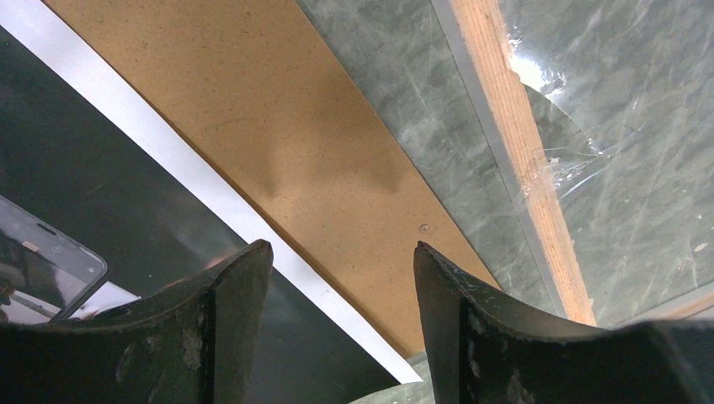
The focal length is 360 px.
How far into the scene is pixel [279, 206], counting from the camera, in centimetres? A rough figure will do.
approx. 17 centimetres
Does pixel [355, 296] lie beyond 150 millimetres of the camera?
yes
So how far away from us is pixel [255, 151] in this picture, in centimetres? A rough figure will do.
approx. 16 centimetres
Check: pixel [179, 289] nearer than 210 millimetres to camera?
yes
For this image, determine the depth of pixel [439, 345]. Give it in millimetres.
approx. 105 millimetres
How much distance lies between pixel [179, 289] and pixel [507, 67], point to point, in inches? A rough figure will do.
approx. 6 inches
